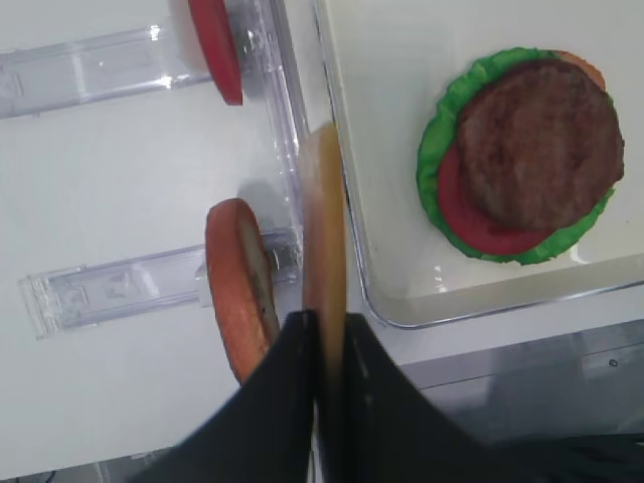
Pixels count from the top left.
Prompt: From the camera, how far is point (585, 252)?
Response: Measured from the camera, point (585, 252) is 12.5 in away.

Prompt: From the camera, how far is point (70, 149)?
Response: Measured from the camera, point (70, 149) is 11.3 in away.

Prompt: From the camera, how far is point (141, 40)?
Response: Measured from the camera, point (141, 40) is 11.0 in away.

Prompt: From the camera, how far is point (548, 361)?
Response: Measured from the camera, point (548, 361) is 13.2 in away.

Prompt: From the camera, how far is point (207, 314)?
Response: Measured from the camera, point (207, 314) is 12.2 in away.

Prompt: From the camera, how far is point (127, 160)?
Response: Measured from the camera, point (127, 160) is 11.4 in away.

